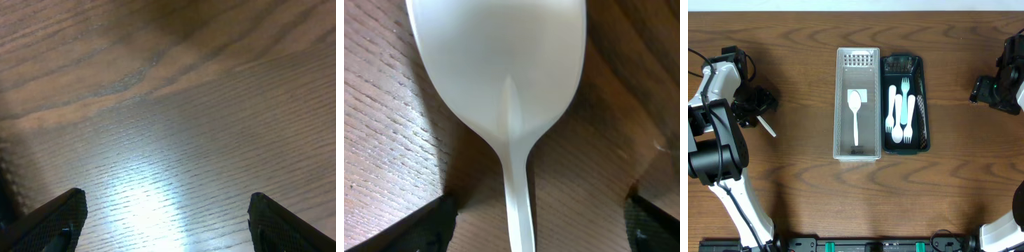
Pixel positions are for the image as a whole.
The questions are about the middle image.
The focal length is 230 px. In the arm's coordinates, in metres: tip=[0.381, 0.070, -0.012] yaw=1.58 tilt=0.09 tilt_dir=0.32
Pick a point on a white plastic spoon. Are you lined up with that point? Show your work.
White plastic spoon: at (501, 91)
Going straight down, the gripper lands at: (535, 205)
Error right in the picture: about -0.010 m
Error up in the picture: about 0.054 m
Picture right, in the arm's axes = (cos(yaw), sin(yaw)) = (cos(1.58), sin(1.58)) = (-0.009, 1.000)
Picture up, in the arm's axes = (-sin(yaw), cos(yaw)) = (-1.000, -0.009)
Move = error right * picture right + error up * picture up = -0.010 * (-0.009, 1.000) + 0.054 * (-1.000, -0.009) = (-0.054, -0.010) m
Goal = tip + move = (0.381, 0.070) + (-0.054, -0.010) = (0.327, 0.060) m
Distance to move = sqrt((-0.054)^2 + (-0.010)^2) = 0.055 m
Lined up (within 0.02 m)? 0.055 >= 0.02, so no
